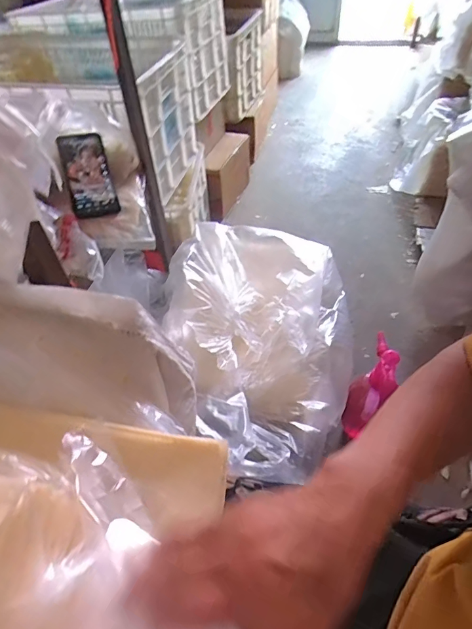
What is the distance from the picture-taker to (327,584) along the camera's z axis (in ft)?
0.719

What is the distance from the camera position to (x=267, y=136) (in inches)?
81.87

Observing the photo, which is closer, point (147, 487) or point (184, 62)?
point (147, 487)

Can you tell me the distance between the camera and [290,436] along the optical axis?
2.230ft

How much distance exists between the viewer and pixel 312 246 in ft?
3.153

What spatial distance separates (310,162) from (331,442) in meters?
1.349

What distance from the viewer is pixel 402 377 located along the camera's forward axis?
1.253 meters

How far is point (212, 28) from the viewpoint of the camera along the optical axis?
4.384 feet

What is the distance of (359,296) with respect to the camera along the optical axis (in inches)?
52.69

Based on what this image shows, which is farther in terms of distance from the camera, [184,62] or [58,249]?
[184,62]

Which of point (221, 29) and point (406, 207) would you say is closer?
point (221, 29)

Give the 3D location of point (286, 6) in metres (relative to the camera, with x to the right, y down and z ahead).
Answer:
(0.283, -1.715, 2.278)

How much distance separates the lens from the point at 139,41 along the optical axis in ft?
3.786

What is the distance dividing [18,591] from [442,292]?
108.9 centimetres

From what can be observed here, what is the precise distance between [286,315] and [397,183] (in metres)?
1.178

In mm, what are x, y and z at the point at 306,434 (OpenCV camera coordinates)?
(117, 199, 680)

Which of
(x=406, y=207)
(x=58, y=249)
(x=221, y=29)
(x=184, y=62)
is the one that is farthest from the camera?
(x=406, y=207)

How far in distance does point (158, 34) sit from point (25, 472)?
4.108 feet

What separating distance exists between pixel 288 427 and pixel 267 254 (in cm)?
46.1

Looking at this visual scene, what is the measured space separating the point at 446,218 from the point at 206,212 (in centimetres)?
81.8

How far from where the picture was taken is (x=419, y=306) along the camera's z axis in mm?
1130

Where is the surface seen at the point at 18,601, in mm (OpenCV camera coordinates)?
(-135, 178, 253)

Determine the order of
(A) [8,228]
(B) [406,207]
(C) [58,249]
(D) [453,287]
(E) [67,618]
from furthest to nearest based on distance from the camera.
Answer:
(B) [406,207]
(D) [453,287]
(C) [58,249]
(A) [8,228]
(E) [67,618]
